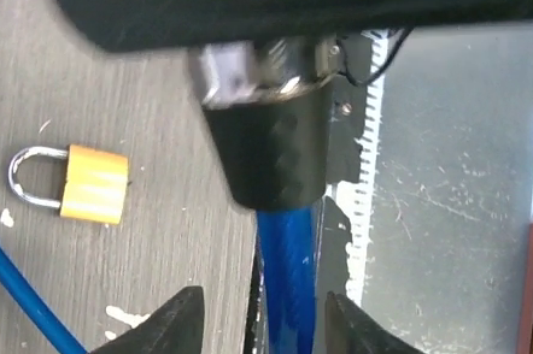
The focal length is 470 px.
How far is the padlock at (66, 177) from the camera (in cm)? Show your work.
True span ≈ 4.6 cm
Edges: (60, 215), (73, 145)
Span in pixels = √((73 − 60)² + (215 − 145)²) = 71 px
Depth = focal length × true span / span in pixels = 470 × 4.6 / 71 = 30.5 cm
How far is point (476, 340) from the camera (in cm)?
61.7
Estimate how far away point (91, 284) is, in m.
0.33
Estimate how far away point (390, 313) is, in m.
0.51
